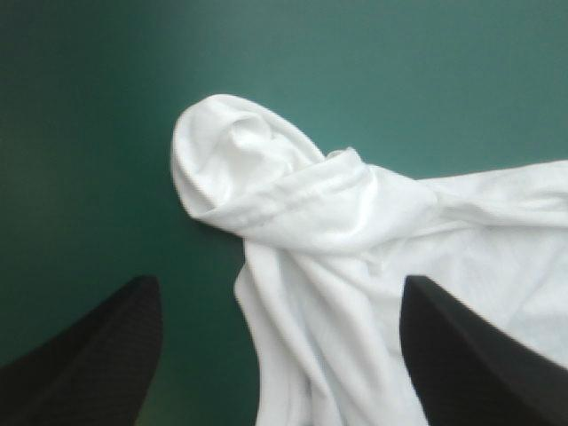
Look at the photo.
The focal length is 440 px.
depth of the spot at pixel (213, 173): 0.283 meters
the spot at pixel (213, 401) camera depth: 0.269 meters
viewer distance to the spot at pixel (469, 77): 0.307 meters
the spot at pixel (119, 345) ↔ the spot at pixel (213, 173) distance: 0.196 meters
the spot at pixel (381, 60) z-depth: 0.311 meters
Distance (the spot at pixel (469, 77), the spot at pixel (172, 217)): 0.225 meters
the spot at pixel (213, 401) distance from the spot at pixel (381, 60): 0.251 meters
